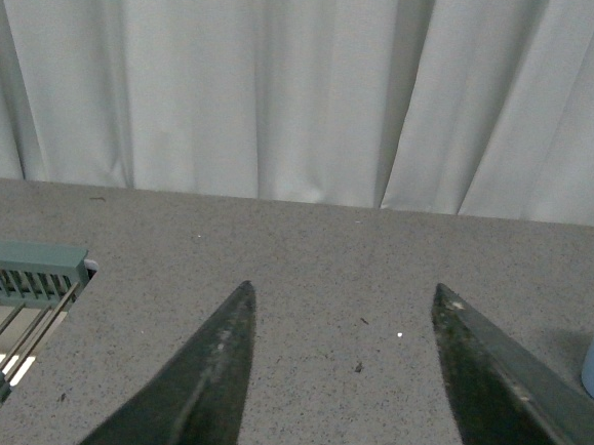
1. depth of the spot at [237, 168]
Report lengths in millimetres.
638 millimetres
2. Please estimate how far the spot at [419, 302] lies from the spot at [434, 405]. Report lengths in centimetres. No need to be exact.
13 centimetres
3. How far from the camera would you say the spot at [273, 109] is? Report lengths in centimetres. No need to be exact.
59 centimetres
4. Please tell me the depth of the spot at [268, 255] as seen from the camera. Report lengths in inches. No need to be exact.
22 inches
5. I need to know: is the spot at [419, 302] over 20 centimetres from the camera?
yes
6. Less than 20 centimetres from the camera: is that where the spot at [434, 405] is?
no
